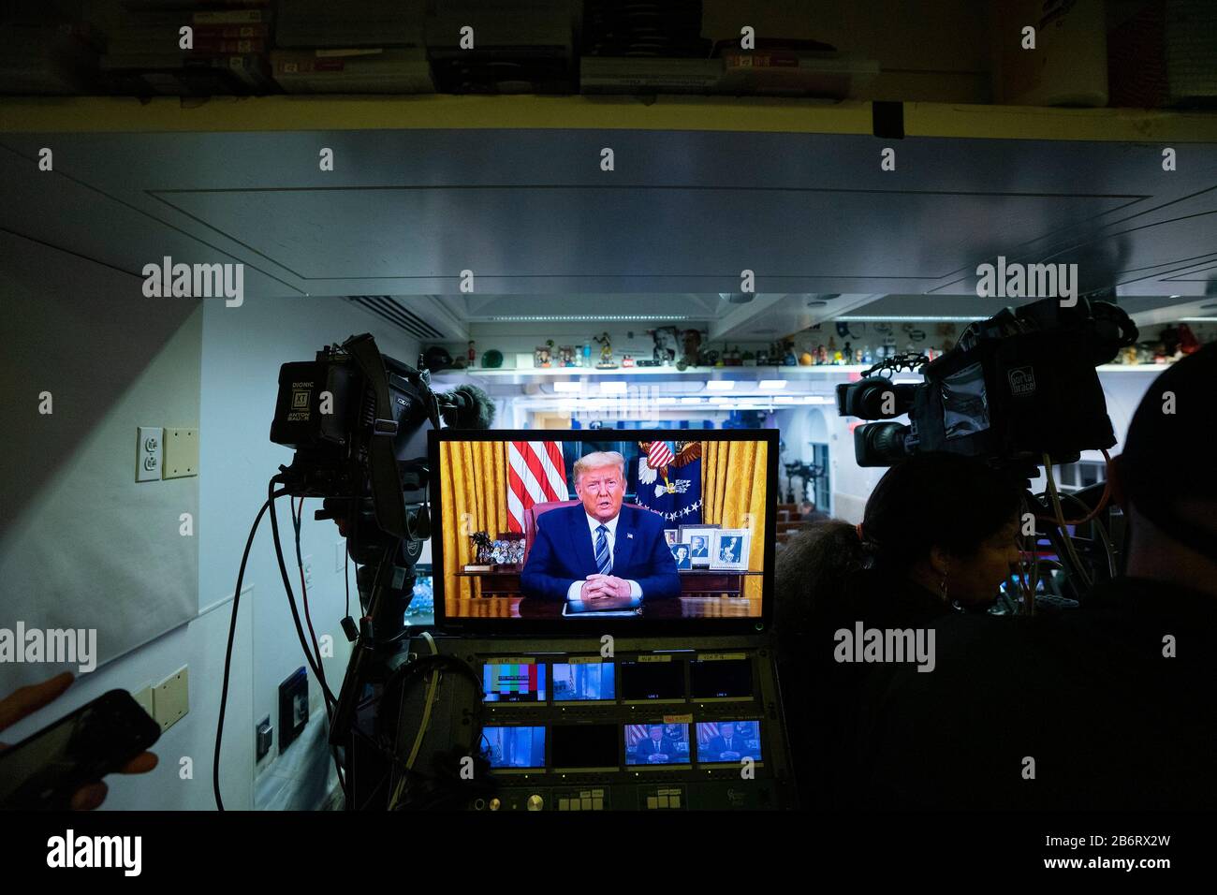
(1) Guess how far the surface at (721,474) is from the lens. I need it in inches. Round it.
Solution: 33 in
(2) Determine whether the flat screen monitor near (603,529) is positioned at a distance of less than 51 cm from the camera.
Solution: no
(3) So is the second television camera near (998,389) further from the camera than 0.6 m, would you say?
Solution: yes
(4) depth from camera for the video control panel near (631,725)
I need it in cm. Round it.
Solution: 82 cm
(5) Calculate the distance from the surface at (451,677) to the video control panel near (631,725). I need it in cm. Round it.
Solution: 29 cm
